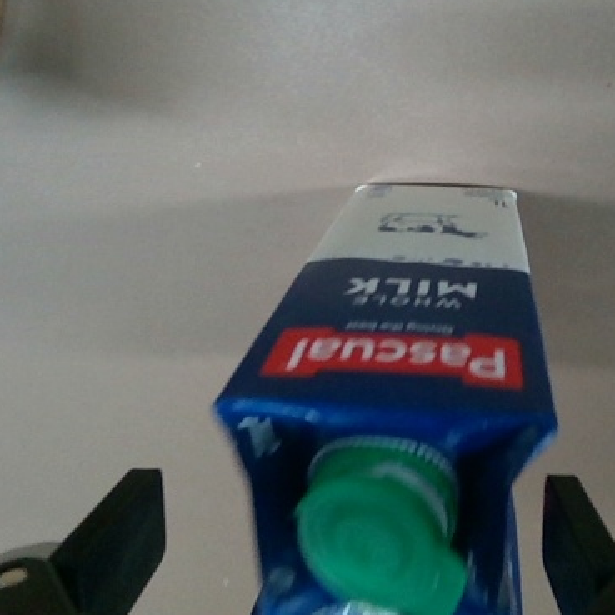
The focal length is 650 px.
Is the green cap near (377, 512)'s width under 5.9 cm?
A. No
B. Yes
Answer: B
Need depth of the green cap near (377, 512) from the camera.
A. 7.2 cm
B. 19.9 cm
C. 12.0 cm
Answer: C
